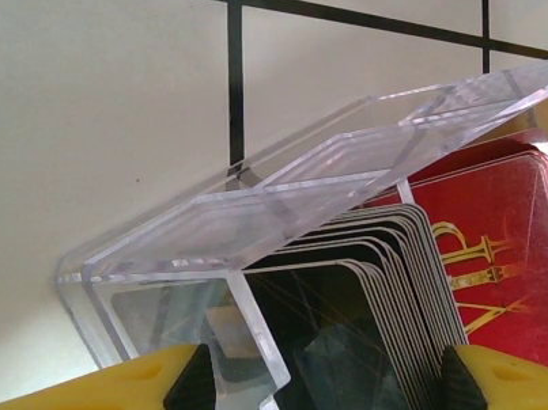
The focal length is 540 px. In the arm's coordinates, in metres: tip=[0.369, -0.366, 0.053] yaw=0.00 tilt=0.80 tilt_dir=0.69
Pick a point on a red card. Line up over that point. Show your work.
Red card: pixel (498, 215)
Where the gripper would land: (326, 369)
Offset right in the picture ≈ 0.036 m
Offset up in the picture ≈ 0.027 m
Picture right, in the arm's axes = (cos(yaw), sin(yaw)) = (cos(0.00), sin(0.00)) = (1.000, 0.000)
Picture up, in the arm's axes = (-sin(yaw), cos(yaw)) = (0.000, 1.000)
Move = offset right × picture right + offset up × picture up = 0.036 × (1.000, 0.000) + 0.027 × (0.000, 1.000) = (0.036, 0.027) m
New position = tip + move = (0.369, -0.366) + (0.036, 0.027) = (0.405, -0.339) m
Length of the move = √(0.036² + 0.027²) = 0.045 m
Lined up before the move (within 0.02 m)? 0.045 ≥ 0.02, so no
